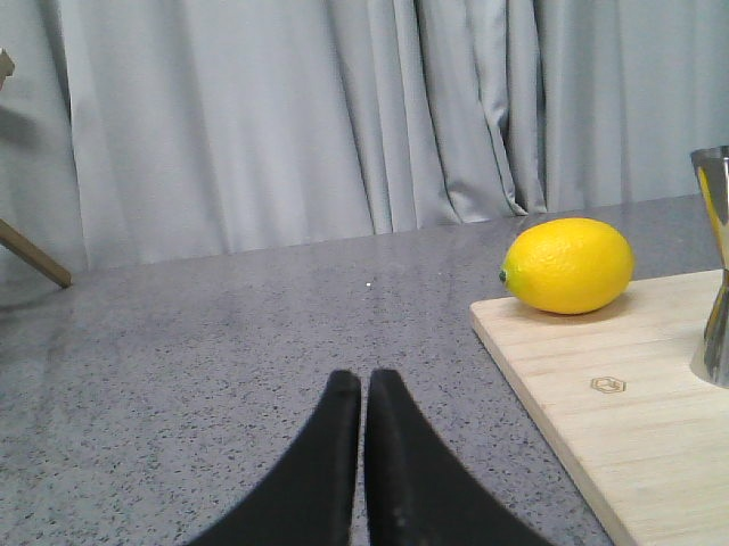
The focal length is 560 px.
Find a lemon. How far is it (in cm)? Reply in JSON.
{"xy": [567, 266], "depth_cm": 35.2}
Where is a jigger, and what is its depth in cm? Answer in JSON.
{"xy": [710, 364], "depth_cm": 28.6}
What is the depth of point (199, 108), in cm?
71.5
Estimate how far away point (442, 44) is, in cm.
67.7
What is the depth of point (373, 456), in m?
0.098
